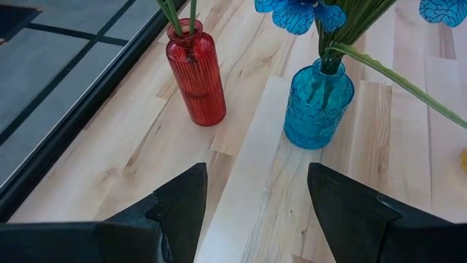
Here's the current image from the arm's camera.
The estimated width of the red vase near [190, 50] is 5.0 cm.
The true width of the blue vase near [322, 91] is 5.7 cm.
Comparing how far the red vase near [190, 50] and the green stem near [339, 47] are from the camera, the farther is the red vase.
